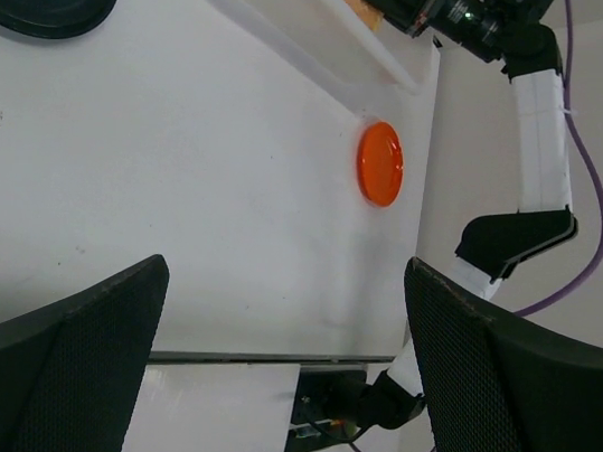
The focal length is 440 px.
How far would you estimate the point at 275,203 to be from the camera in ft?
1.894

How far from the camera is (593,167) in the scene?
0.789 metres

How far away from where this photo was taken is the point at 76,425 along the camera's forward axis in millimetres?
92

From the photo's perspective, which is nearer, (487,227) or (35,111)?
(35,111)

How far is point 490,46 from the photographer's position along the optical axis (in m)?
0.579

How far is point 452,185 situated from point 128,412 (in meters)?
0.934

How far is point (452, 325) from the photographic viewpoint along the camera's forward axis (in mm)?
102

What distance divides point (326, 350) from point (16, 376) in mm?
644

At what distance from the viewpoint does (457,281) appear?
56.7cm

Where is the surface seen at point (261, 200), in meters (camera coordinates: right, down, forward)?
(-0.051, -0.032, 0.555)

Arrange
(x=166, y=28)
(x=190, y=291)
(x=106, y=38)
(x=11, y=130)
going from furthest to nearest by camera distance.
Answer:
(x=190, y=291) → (x=166, y=28) → (x=106, y=38) → (x=11, y=130)

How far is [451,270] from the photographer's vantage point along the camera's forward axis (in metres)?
0.577

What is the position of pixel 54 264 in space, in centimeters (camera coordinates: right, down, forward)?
(-20.5, 3.2, 36.2)

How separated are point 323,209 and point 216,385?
0.959 ft

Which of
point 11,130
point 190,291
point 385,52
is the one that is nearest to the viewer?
point 11,130

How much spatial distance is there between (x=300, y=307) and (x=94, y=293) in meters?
0.535

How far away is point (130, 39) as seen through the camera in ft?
1.319

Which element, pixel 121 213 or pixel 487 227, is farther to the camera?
pixel 487 227

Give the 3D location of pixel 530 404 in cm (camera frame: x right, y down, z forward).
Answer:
(3.5, 2.7, 6.7)

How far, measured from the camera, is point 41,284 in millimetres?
355

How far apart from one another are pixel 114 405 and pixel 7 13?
0.330 m

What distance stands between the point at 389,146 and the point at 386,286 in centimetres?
26.5

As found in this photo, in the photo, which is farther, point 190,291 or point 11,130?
point 190,291
